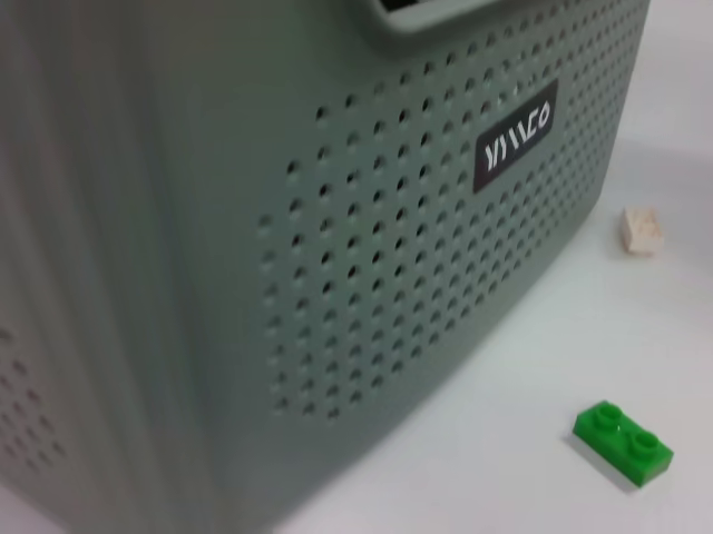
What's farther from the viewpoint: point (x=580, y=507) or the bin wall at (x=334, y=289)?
point (x=580, y=507)

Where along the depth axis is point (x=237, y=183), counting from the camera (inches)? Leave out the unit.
5.7

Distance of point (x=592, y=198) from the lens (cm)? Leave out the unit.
37.0

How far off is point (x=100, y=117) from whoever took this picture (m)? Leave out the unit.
0.120

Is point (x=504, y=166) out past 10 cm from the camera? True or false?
True.

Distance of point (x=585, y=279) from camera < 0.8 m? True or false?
True.

